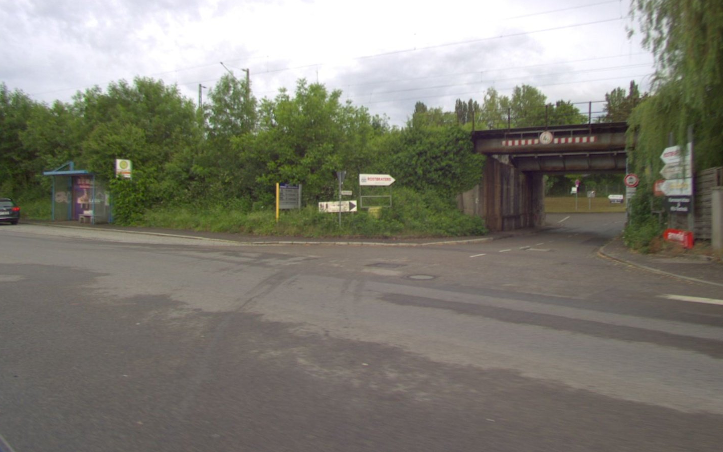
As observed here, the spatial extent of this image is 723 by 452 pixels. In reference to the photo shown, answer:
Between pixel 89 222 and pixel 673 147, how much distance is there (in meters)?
28.7

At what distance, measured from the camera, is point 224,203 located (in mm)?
24449

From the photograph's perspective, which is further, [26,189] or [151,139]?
[26,189]

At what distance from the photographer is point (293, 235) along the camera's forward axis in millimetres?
20431

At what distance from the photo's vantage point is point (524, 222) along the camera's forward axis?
35518 millimetres

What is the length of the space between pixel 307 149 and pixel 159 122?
417 inches

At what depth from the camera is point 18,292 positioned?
8355mm

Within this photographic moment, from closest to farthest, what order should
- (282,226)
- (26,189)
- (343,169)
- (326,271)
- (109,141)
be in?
(326,271) → (282,226) → (343,169) → (109,141) → (26,189)

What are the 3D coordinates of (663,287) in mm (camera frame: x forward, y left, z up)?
(8211, -5008, -985)

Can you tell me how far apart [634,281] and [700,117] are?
7107mm

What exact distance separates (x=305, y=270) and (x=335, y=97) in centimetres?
1329

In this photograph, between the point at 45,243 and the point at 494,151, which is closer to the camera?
the point at 45,243

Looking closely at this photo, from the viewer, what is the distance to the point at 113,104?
3188 centimetres

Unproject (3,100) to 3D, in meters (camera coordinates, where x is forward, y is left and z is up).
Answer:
(37.07, 26.01, 8.91)

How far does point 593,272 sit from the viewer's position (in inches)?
409

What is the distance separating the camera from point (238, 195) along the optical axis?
974 inches

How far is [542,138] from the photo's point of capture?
24.8 m

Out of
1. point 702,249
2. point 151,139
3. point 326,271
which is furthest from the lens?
point 151,139

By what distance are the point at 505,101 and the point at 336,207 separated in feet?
184

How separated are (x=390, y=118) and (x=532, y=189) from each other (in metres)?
12.2

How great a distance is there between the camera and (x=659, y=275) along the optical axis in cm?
1017

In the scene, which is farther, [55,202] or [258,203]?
[55,202]

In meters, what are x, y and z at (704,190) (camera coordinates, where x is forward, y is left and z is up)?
(13.13, -9.23, 0.92)
